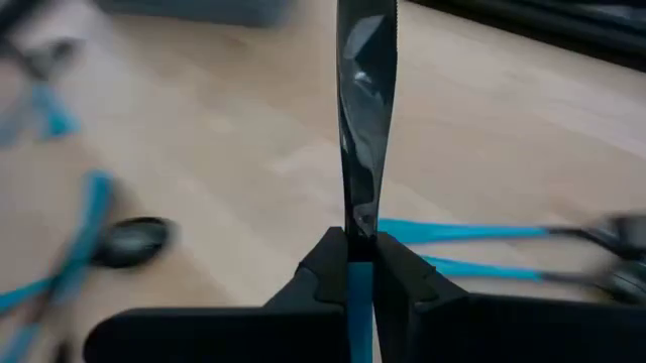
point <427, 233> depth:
219 mm
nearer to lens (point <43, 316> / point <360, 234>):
point <360, 234>
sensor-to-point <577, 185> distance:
207 mm
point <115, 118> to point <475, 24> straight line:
368 mm
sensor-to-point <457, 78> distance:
260 mm
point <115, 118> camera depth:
350 mm
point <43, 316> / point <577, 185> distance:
418 mm
